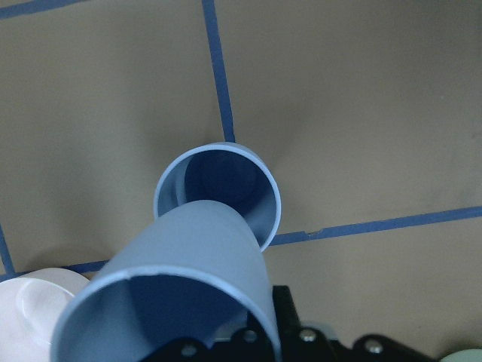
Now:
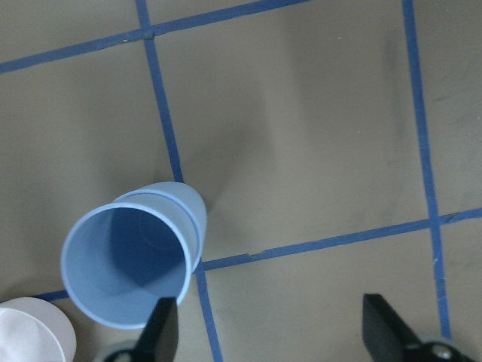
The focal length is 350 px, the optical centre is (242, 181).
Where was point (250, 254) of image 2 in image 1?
[307, 232]
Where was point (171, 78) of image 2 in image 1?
[229, 25]
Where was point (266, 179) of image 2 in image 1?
[332, 147]
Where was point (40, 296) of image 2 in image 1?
[69, 267]
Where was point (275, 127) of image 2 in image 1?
[346, 87]
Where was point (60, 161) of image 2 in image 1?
[98, 118]
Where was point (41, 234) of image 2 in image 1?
[73, 199]
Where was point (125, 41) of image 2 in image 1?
out of view
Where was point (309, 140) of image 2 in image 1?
[386, 104]
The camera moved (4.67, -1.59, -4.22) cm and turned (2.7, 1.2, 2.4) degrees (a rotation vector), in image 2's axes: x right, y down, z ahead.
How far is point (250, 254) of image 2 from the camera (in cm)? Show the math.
In image 1: (307, 232)
Lens distortion: small
With the camera's turn undone = (307, 232) rotated by (-2.7, -1.2, -2.4) degrees = (302, 246)
Disparity in x = 302 - 250 = 52 px
Pixels from centre = 302 - 242 = 60 px
Depth = (focal length * move right - pixels from centre * move ahead) / disparity = (350 * 4.67 - 60 * (-4.22)) / 52 = (1634.5 - (-253.2)) / 52 = 1887.7 / 52 = 36.3 cm
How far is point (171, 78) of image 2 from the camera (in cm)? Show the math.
In image 1: (229, 25)
Lens distortion: small
With the camera's turn undone = (229, 25) rotated by (-2.7, -1.2, -2.4) degrees = (216, 45)
Disparity in x = 216 - 171 = 45 px
Pixels from centre = 216 - 242 = -26 px
Depth = (focal length * move right - pixels from centre * move ahead) / disparity = (350 * 4.67 - (-26) * (-4.22)) / 45 = (1634.5 - 109.72) / 45 = 1524.78 / 45 = 33.9 cm
